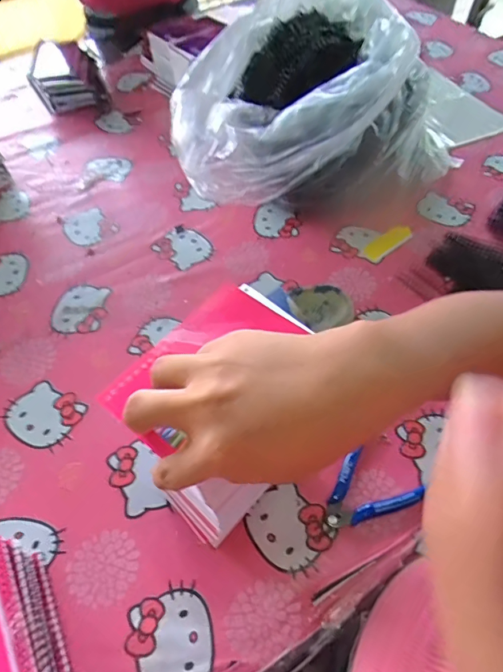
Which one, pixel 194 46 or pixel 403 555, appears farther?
pixel 194 46

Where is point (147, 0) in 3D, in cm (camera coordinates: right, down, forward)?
(-23.8, -76.2, 101.5)

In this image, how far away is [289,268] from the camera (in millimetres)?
617

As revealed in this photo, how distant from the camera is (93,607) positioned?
0.373 metres

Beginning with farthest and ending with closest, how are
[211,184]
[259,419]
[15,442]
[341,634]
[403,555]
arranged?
[211,184], [15,442], [403,555], [341,634], [259,419]

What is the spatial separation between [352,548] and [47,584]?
0.282 meters

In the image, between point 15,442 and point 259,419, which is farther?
point 15,442

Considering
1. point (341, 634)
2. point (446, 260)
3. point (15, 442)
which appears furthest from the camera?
point (446, 260)

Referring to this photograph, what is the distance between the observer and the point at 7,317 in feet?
1.844

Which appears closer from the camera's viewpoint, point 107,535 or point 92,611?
point 92,611

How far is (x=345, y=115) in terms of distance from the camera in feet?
1.763

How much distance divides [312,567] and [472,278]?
1.492 ft

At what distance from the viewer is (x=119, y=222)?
2.208 ft

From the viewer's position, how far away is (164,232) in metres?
0.657

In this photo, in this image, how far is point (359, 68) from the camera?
55.4 centimetres

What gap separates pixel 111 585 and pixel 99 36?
1.217 metres

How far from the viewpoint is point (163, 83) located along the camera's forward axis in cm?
90.8

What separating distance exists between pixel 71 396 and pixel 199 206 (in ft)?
1.177

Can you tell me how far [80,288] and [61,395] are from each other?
6.44 inches

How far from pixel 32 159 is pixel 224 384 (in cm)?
75.4

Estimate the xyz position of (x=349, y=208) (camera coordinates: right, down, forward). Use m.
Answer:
(0.139, -0.181, 0.636)

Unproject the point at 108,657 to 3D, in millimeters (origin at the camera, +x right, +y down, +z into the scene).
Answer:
(-121, 272, 352)

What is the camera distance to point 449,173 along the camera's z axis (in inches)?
28.85
